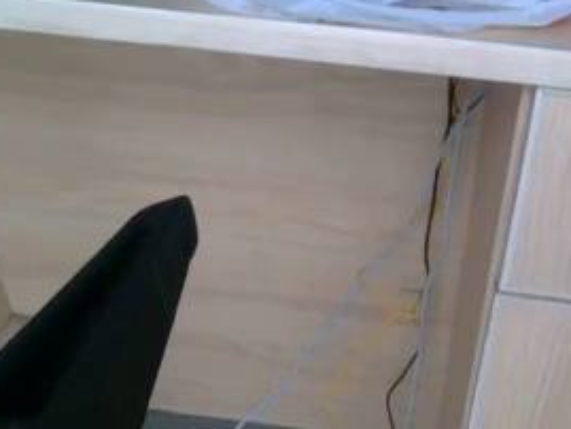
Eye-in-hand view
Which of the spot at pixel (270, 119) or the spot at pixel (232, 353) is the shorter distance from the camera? spot at pixel (270, 119)
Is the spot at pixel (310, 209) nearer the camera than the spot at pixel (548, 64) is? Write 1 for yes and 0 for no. 0
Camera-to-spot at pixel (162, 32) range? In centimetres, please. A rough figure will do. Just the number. 31
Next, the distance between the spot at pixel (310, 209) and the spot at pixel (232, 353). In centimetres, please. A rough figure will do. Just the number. 35
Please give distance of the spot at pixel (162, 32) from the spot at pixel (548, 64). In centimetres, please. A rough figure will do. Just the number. 17
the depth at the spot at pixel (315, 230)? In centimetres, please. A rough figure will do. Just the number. 101
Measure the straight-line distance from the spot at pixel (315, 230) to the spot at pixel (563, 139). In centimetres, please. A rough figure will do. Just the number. 72
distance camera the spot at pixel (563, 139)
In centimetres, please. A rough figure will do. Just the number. 30
